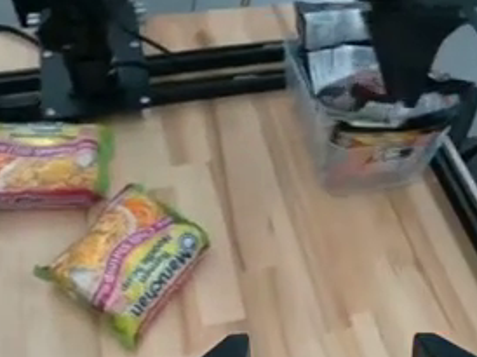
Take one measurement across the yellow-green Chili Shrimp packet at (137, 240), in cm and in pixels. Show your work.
Physical span ≈ 12.5 cm
Opposite edges: (87, 304), (167, 204)
Span in pixels = √((167 - 87)² + (304 - 204)²) = 128 px
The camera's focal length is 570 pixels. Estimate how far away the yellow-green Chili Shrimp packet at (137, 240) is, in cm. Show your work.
Distance = focal length · physical span / span in pixels = 570 · 12.5 / 128 = 55.7 cm
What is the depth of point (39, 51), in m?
0.734
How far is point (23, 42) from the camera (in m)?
0.742
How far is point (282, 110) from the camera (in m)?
0.704
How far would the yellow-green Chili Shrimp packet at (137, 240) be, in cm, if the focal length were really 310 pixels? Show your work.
Distance = focal length · physical span / span in pixels = 310 · 12.5 / 128 = 30.3 cm
